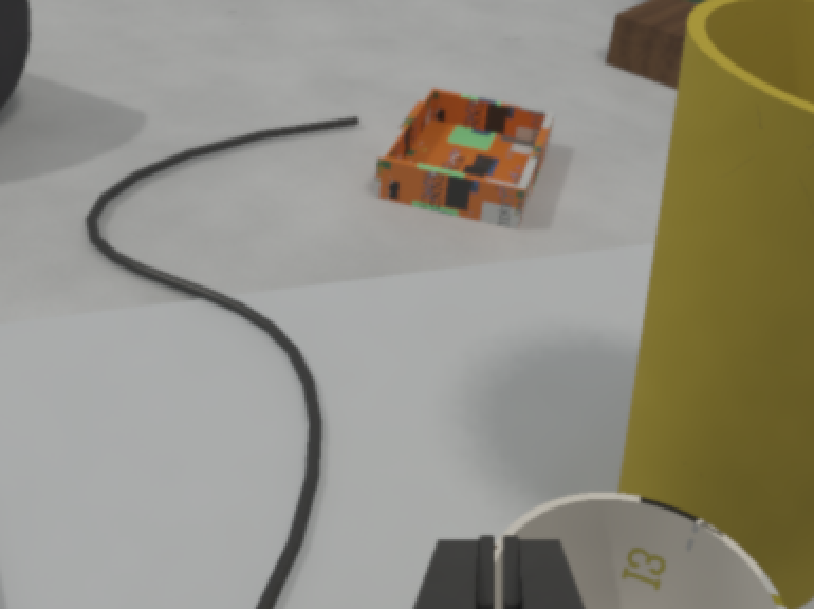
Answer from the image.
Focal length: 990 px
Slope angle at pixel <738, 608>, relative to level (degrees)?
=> 89
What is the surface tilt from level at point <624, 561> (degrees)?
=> 88
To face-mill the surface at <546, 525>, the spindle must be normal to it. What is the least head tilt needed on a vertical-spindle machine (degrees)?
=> 89
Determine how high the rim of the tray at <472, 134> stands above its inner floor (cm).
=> 1.2
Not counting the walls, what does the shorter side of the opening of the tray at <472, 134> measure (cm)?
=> 4.5
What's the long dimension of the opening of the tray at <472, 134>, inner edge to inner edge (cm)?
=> 6.0
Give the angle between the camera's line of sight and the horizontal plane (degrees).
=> 36
